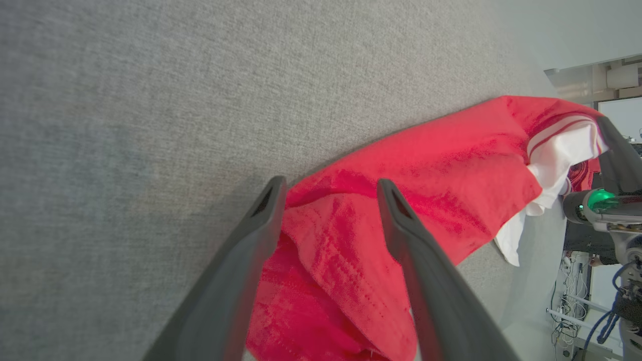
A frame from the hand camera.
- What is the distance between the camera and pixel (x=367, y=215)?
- About 13.1 cm.
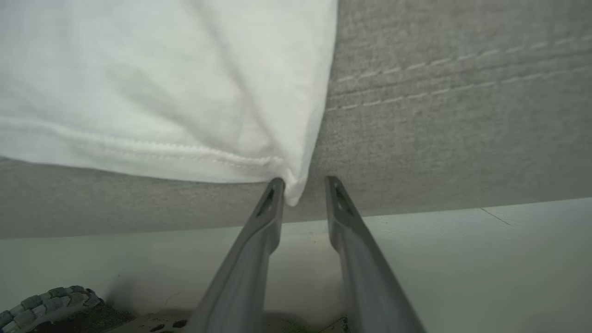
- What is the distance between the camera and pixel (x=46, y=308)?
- About 29.3 cm.
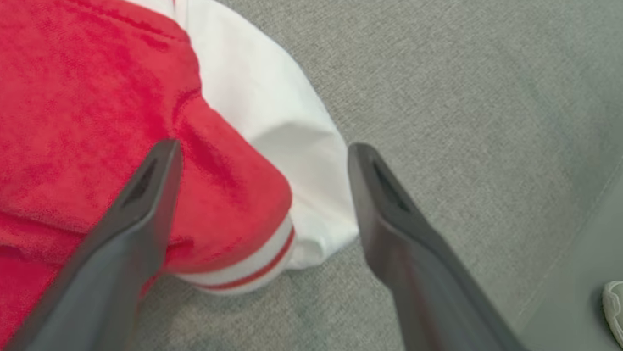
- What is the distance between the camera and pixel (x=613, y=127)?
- About 27.2 cm.
